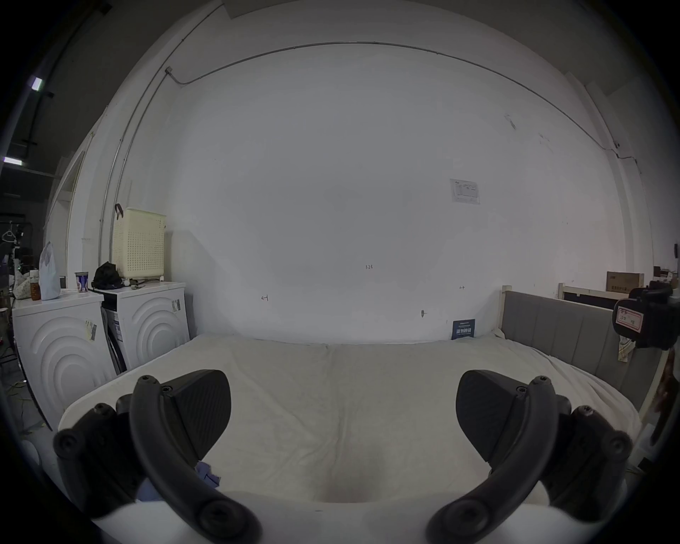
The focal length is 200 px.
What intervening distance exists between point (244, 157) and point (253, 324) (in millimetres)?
1163

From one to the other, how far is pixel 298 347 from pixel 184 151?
1867mm

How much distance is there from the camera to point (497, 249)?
1.12m

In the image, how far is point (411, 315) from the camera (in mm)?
1163

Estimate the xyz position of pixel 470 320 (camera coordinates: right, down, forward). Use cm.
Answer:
(86.9, 31.8, 114.4)

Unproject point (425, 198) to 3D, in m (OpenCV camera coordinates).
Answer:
(0.534, -0.463, 1.139)

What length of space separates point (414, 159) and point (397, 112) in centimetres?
42.0

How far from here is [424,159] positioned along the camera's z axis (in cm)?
112.7

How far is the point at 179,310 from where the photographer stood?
105.4 cm

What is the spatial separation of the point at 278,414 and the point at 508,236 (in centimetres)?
167.6

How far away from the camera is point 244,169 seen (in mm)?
1187

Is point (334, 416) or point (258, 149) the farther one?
point (258, 149)

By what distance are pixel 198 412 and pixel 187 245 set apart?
1636 millimetres

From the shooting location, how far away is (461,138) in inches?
43.32

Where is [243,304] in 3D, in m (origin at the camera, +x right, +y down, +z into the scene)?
(-0.638, 0.208, 1.217)

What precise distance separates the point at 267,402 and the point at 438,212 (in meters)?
1.32

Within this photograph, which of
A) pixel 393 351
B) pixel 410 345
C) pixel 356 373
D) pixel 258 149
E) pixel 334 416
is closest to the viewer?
pixel 334 416

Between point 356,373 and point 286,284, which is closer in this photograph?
point 356,373

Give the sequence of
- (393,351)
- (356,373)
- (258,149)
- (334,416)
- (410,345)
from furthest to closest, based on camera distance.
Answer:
(258,149), (410,345), (393,351), (356,373), (334,416)

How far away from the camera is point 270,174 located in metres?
1.18

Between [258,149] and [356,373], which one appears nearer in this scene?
[356,373]

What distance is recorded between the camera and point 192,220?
4.016ft

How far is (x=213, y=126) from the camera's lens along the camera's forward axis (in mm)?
1182
